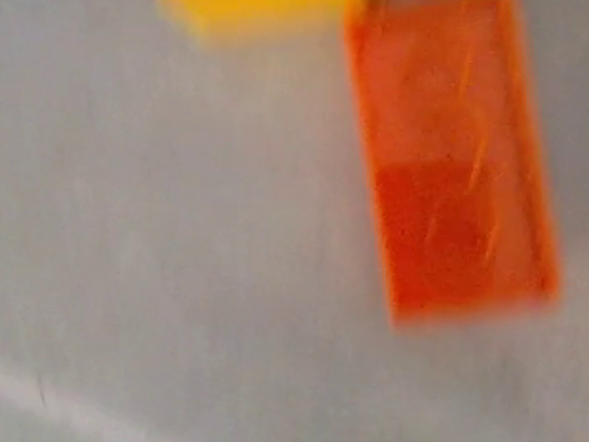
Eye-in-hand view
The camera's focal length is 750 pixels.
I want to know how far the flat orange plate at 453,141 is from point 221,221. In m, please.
0.053
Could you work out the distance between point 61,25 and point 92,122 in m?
0.025
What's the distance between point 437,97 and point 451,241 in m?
0.028
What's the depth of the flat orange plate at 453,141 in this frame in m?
0.154
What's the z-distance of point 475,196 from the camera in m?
0.153
